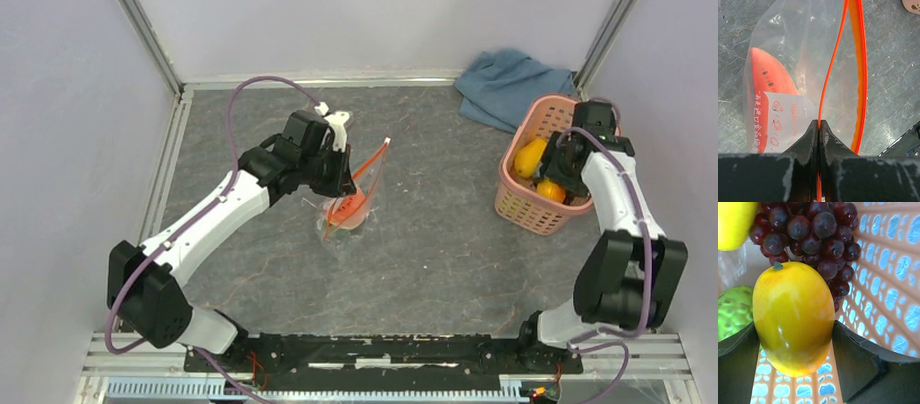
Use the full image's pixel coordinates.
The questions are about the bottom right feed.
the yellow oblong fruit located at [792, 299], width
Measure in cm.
About 6.4 centimeters.

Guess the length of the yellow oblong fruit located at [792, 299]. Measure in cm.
I make the yellow oblong fruit located at [792, 299] about 9.2 centimeters.

